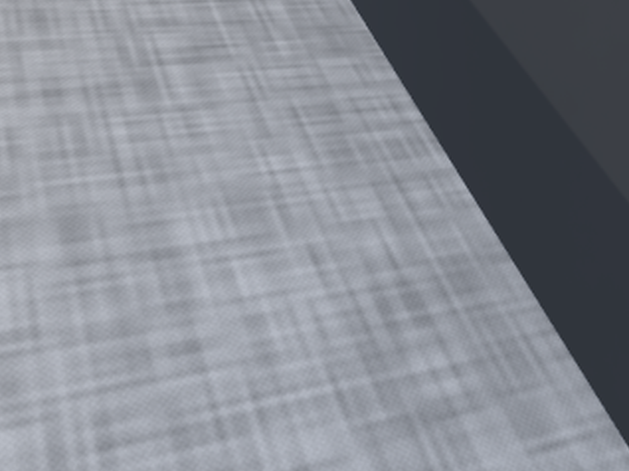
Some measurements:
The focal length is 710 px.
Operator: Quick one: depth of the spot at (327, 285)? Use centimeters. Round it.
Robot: Looks like 25 centimeters.
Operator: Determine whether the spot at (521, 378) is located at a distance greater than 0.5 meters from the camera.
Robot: no
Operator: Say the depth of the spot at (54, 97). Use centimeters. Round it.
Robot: It's 29 centimeters away.
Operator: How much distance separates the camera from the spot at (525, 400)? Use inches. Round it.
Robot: 9 inches, roughly.
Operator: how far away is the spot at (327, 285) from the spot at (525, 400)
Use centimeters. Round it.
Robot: Just about 8 centimeters.
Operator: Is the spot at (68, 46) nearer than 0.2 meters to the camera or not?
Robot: no
